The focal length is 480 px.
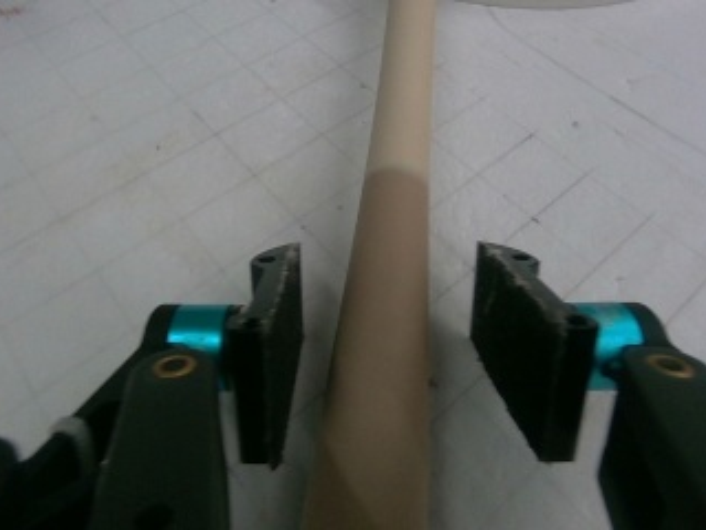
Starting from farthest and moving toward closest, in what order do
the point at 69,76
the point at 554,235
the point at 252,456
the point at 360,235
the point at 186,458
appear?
1. the point at 69,76
2. the point at 554,235
3. the point at 360,235
4. the point at 252,456
5. the point at 186,458

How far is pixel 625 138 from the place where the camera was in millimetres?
144

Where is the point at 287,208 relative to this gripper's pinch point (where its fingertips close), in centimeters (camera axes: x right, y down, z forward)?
(-2.3, -2.1, 1.5)

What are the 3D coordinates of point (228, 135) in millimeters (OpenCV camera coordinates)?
(-37, -38, 140)

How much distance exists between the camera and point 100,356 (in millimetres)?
106

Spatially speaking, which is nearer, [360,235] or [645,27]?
[360,235]

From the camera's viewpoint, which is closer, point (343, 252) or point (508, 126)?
point (343, 252)

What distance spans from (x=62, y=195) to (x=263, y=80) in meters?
0.069

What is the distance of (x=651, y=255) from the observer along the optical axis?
0.124 m

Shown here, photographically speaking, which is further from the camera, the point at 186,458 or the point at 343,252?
the point at 343,252

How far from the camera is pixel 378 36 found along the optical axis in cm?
16.4

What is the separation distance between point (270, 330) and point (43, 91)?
5.20 inches

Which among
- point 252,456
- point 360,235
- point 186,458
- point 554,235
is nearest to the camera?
point 186,458

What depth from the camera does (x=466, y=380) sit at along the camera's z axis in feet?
0.344

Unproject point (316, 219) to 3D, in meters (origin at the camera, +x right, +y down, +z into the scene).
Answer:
(-0.010, -0.012, 0.126)

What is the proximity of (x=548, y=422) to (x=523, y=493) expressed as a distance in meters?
0.034

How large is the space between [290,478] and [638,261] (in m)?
0.099

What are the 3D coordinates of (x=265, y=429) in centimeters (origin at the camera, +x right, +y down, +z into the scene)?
(-1.3, 2.5, 7.1)

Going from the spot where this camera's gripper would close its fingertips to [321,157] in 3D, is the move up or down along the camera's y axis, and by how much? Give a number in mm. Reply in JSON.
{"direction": "up", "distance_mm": 37}

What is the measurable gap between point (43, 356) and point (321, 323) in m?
0.065

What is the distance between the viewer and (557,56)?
16.2cm

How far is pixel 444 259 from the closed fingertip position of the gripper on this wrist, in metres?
0.019

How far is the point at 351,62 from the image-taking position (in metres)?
0.157

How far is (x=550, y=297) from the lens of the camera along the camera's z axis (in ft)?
0.246

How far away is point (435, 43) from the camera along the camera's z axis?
0.164 meters

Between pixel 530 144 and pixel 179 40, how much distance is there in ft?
0.393

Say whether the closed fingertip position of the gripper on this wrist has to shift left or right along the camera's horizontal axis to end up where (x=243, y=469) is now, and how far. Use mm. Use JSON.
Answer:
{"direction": "left", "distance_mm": 27}
